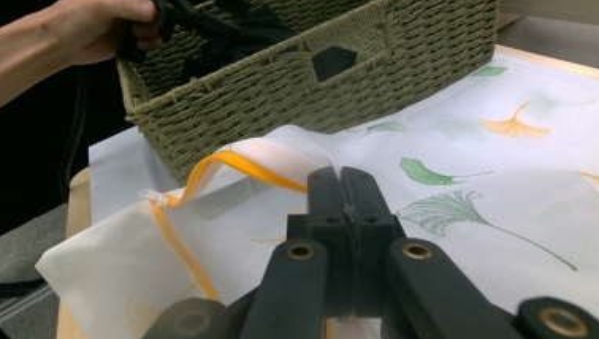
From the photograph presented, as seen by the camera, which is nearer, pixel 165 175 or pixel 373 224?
pixel 373 224

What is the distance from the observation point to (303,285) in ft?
0.20

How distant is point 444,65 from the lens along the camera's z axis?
1.184ft

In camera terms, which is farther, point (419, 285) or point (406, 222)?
point (406, 222)

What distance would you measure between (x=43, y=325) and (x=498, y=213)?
1.43m

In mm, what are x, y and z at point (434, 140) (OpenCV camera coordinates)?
(127, -27, 320)

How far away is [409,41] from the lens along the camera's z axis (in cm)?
33.0

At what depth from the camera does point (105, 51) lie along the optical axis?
371 mm

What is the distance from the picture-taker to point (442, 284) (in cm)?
6.1

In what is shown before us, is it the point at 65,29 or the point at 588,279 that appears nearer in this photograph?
the point at 588,279

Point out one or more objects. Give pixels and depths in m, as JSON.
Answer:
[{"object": "orange-zippered leaf-print laundry bag", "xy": [479, 216], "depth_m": 0.247}]

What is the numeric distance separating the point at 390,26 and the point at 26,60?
13.93 inches

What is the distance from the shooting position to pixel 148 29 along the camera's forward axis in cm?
35.0

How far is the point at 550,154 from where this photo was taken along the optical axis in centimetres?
27.2

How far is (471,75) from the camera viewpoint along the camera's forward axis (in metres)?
0.38

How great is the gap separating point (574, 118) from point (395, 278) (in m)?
0.32

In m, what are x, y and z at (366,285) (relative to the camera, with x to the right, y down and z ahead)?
(0.016, 0.028, 0.083)

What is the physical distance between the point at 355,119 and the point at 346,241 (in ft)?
0.90
